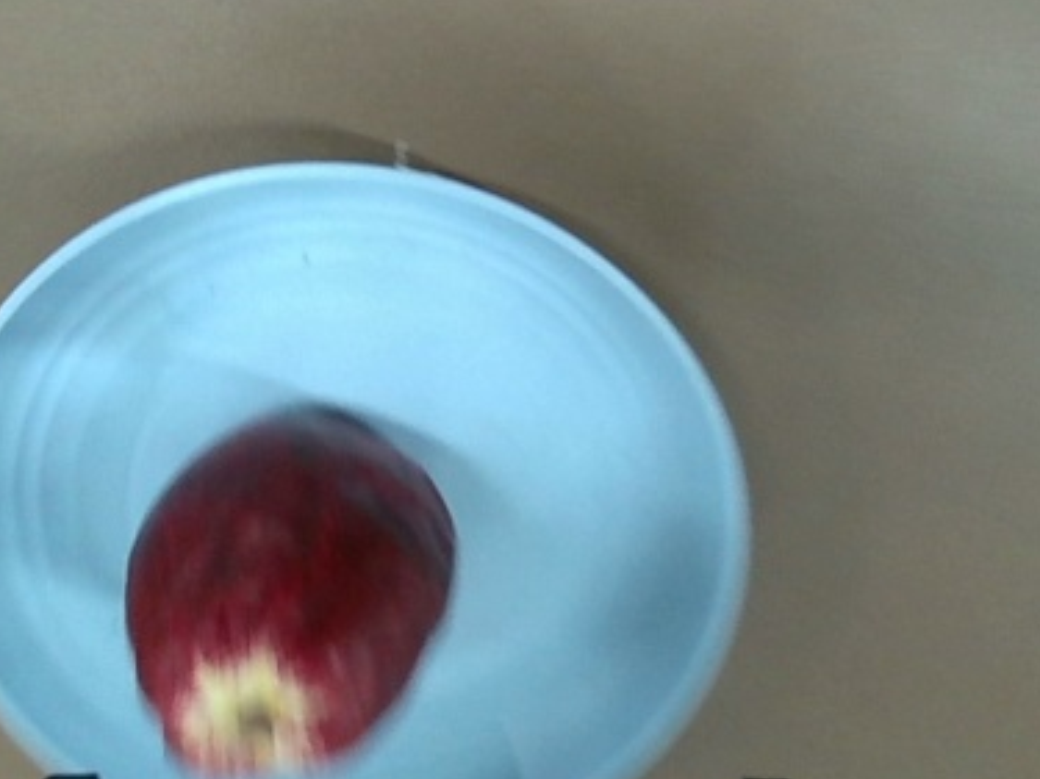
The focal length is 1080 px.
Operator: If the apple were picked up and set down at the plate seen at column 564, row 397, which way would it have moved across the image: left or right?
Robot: Right
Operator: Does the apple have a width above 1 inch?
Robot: Yes
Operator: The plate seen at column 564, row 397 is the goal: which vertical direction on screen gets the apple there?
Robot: Up
